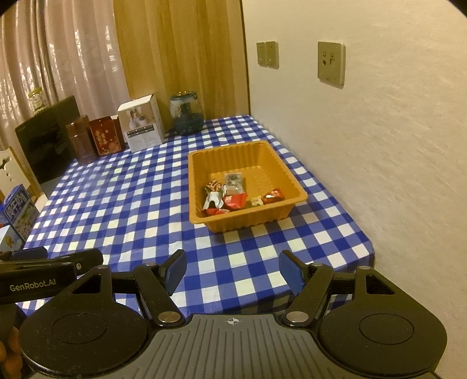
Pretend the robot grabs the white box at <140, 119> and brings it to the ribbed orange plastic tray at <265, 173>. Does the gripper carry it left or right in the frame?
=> Right.
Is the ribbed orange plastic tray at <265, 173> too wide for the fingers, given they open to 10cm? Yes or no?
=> Yes.
